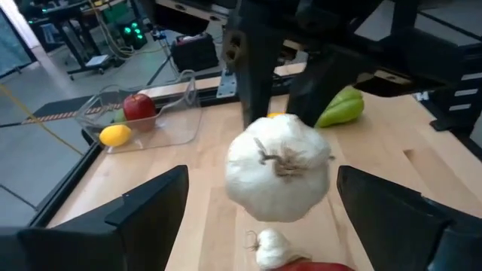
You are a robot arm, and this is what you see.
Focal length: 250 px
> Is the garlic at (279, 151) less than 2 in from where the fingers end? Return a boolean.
true
